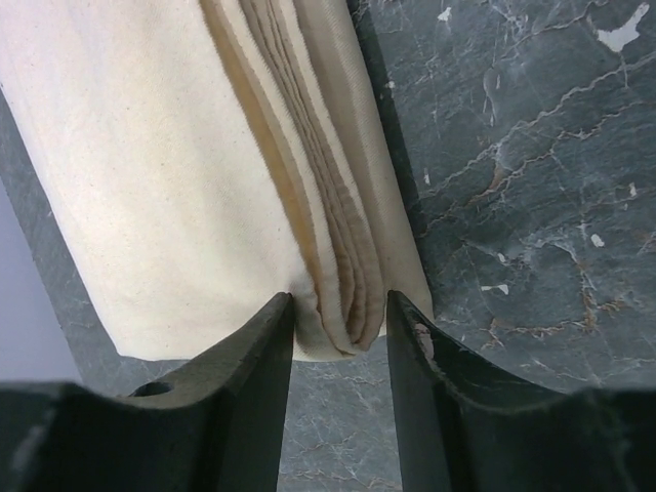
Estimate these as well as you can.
What lateral offset do the fingertips have to make up to be aligned with the cloth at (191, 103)? Answer in inches. Tell me briefly. 2.0 inches left to line up with the cloth.
